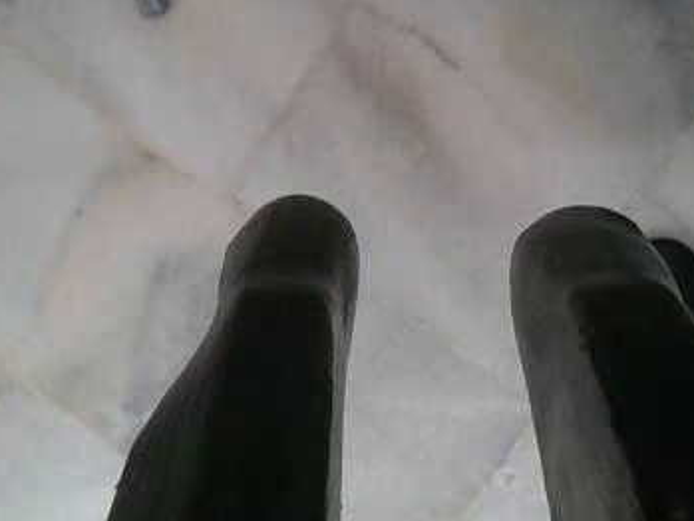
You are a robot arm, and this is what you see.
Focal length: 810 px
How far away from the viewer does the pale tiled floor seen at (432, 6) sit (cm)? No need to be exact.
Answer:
Approximately 64 cm.
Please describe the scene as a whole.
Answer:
The view looks down on a pale floor with a marbled pattern and faint brownish and grey veins. Two dark, rounded gripper fingers reach up from the bottom of the frame with a gap between them. Small parts of dark objects or shapes are visible at the top left and at the right edge, but they cannot be identified with certainty.
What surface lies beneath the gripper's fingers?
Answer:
A pale, marble-like floor
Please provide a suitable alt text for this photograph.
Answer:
Two dark gripper fingers extend over a pale, marble-like floor.
